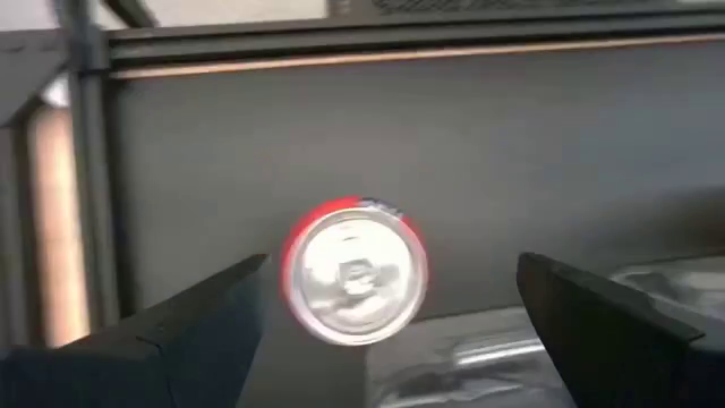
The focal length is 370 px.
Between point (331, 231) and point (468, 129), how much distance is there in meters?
0.177

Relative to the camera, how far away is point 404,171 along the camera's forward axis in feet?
0.887

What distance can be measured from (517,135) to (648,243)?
13.6 centimetres

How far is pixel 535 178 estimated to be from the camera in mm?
280

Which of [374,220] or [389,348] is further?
[389,348]

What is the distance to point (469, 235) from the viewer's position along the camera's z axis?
27.3 cm

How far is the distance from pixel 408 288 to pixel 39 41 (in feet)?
0.847

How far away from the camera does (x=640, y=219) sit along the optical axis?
0.942 feet

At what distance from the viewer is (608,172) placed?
286 millimetres

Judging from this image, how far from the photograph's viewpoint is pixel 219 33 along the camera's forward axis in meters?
0.244

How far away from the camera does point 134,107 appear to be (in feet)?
0.833

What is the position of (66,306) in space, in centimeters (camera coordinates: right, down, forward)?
(-19.0, 6.3, 23.1)

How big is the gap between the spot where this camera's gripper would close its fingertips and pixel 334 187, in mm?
162

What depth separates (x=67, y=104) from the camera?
222 millimetres

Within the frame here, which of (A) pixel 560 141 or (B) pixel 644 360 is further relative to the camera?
(A) pixel 560 141

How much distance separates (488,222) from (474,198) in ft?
0.069

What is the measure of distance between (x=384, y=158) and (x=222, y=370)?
0.209 meters

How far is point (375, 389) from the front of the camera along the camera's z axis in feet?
0.859

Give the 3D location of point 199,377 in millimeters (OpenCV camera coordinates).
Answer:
(-32, 32, 69)

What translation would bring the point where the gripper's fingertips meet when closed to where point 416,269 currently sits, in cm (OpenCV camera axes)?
(1.0, 0.5, 3.4)

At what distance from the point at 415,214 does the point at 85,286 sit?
0.221 m

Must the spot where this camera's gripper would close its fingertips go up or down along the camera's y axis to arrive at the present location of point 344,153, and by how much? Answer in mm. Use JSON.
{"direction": "up", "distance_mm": 58}

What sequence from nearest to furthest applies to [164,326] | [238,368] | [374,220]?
[164,326]
[238,368]
[374,220]

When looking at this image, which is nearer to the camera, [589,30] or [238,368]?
[238,368]

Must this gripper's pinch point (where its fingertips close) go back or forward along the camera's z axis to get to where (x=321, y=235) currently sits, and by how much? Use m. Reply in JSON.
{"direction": "forward", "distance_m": 0.030}

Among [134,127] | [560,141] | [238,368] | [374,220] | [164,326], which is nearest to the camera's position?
[164,326]

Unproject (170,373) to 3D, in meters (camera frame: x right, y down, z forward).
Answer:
(-0.032, 0.027, 0.060)
